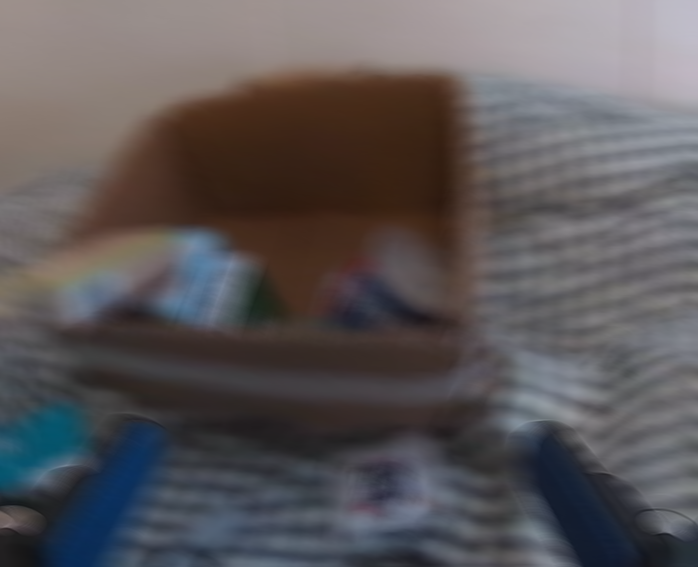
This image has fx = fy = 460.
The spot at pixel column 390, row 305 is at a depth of 259 millimeters.
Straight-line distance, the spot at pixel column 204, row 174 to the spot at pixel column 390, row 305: 270 millimeters.
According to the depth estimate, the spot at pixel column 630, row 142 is 336 millimeters from the camera.
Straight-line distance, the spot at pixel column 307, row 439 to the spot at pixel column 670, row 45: 526 millimeters.
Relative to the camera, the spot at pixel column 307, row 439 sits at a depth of 319 millimeters.
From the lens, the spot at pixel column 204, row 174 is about 434 millimeters away.
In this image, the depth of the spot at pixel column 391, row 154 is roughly 383 millimeters.
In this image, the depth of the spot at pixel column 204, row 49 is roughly 478 millimeters.
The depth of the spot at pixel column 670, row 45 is 358 millimeters.
